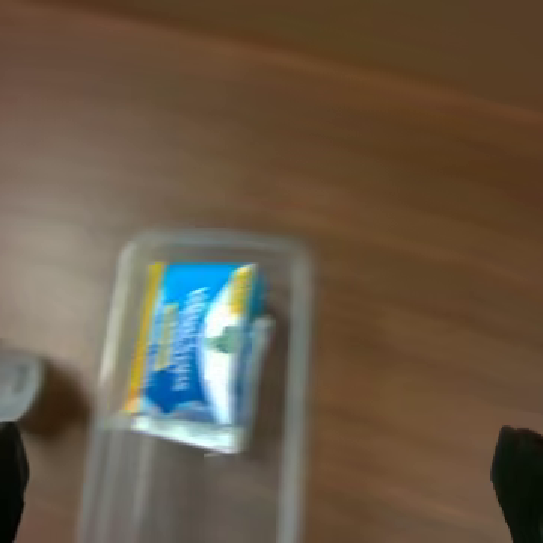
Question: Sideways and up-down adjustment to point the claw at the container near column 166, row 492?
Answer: In its own frame, the gripper should go toward the container near column 166, row 492 by 8.5 cm left and 25.3 cm down.

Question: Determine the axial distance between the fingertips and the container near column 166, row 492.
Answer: The fingertips would draw even with the container near column 166, row 492 after a forward move of 20.8 cm.

